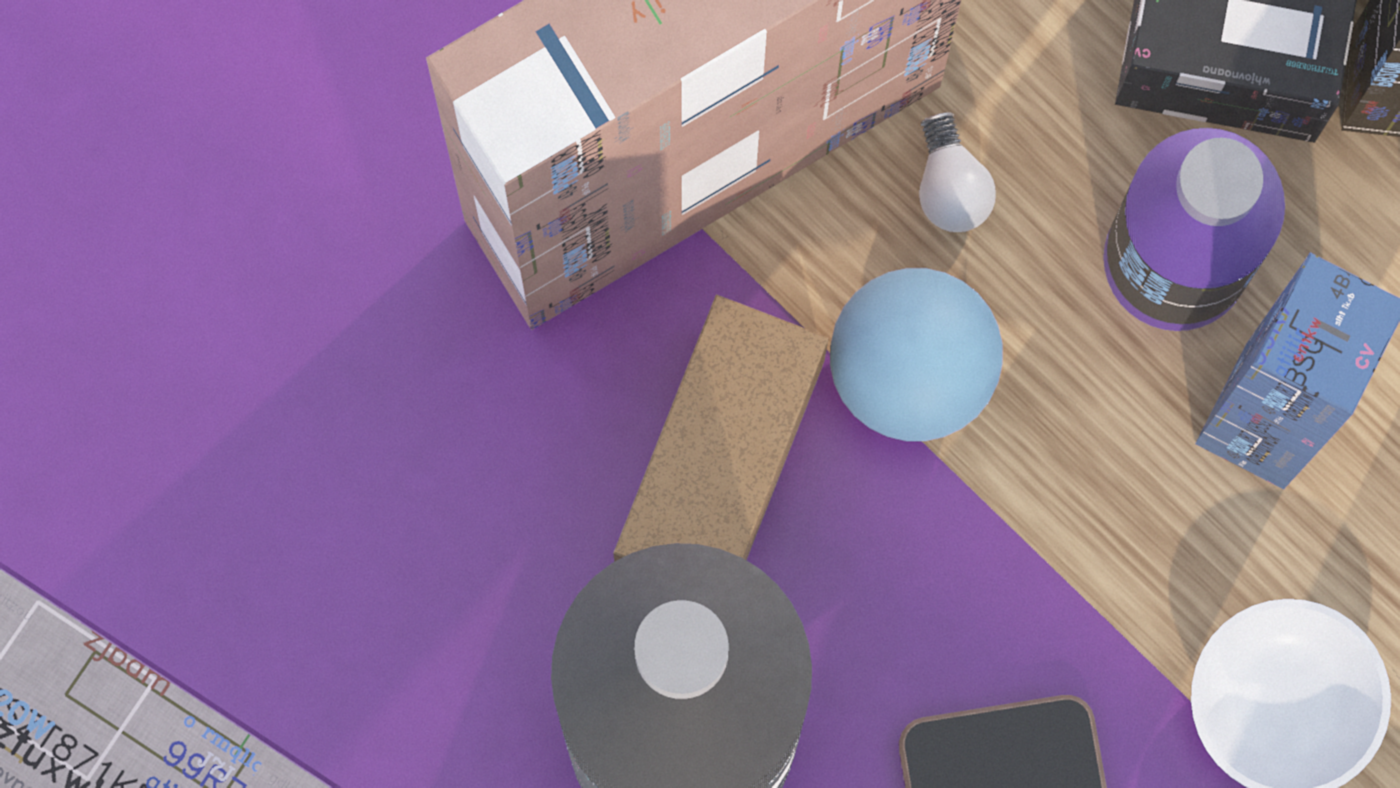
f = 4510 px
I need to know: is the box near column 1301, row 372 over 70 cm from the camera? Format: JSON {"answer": true}
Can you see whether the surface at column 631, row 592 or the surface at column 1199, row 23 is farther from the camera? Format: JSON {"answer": "surface at column 1199, row 23"}
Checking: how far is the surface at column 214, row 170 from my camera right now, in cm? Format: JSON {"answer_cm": 178}
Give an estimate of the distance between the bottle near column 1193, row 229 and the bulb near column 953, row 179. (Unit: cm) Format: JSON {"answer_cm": 13}
